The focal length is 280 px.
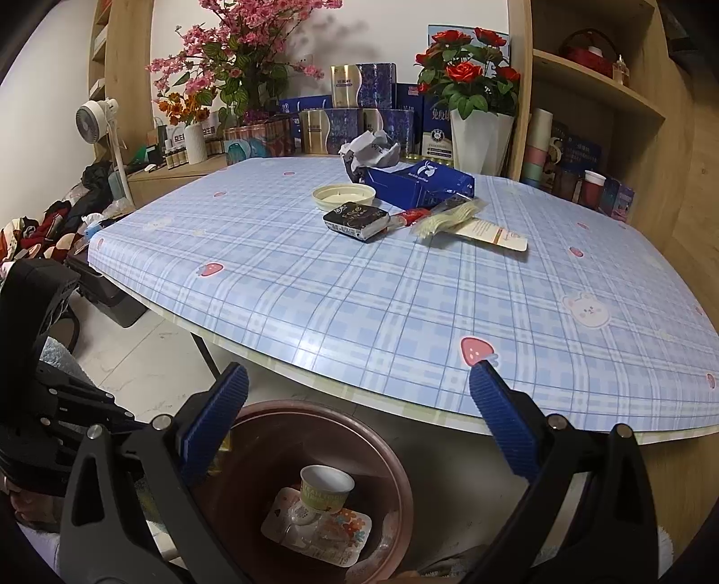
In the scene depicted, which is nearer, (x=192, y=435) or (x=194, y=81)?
(x=192, y=435)

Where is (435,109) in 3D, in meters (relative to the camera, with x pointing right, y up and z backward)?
(0.243, 0.578, -0.742)

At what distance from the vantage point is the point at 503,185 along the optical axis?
53.3 centimetres

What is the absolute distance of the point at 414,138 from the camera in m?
0.81

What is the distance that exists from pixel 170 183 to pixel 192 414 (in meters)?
1.36

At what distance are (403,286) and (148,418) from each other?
31.87 inches

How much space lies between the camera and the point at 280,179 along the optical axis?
522 millimetres

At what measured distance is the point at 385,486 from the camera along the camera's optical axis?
27.6 cm

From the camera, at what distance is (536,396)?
0.489 ft

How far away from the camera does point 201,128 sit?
0.97m

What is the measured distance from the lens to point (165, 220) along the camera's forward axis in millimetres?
382

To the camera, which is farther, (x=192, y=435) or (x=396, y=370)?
(x=396, y=370)

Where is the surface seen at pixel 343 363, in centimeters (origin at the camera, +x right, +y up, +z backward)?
(-1.1, -5.1, -18.4)

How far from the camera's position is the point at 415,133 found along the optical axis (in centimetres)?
80.3

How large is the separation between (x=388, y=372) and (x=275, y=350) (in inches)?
3.32

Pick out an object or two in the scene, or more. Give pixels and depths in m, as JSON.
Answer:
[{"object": "table", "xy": [404, 292], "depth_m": 0.229}]

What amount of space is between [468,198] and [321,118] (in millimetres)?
688
